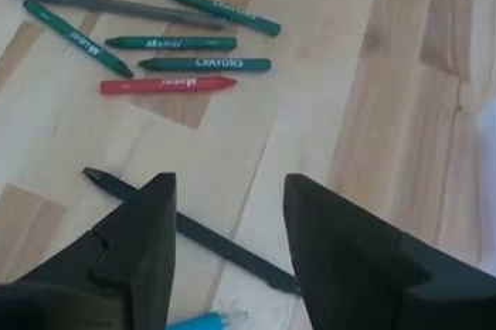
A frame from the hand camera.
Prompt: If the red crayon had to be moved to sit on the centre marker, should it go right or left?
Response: right

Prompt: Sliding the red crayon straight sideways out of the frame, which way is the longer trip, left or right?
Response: right

